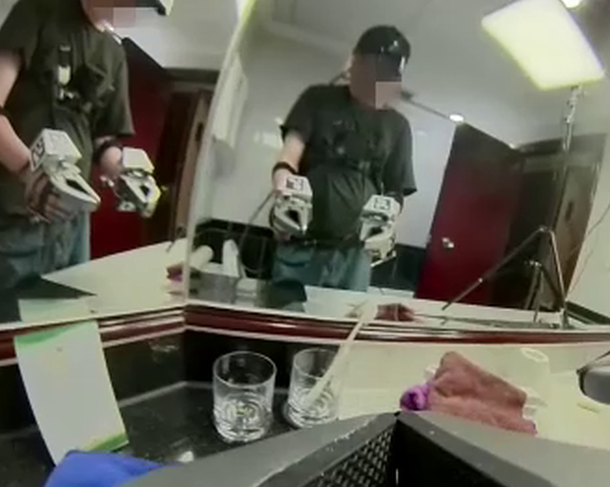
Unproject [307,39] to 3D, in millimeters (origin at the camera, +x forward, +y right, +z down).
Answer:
(1678, -54, -1327)

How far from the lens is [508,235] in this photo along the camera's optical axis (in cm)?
182.4

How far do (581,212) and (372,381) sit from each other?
1709 millimetres

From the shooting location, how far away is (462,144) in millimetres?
1706

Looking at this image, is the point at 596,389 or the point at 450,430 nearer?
the point at 450,430

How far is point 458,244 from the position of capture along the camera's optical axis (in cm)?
178.6

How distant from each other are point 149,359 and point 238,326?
0.441 ft

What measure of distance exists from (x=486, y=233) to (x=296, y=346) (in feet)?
6.41

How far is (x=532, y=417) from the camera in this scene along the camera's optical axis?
28.5 cm

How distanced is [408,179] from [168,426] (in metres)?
1.06

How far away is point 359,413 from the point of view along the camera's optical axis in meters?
0.39

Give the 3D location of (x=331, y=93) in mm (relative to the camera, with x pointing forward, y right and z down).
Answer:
(1022, 78, -571)

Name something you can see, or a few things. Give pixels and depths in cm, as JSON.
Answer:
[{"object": "cups", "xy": [244, 396], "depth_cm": 31.5}]

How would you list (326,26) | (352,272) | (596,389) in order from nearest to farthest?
(596,389)
(352,272)
(326,26)

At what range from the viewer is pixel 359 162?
3.299ft

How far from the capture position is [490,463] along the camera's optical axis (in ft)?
0.16

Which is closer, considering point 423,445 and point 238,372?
point 423,445

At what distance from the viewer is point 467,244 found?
5.882 ft
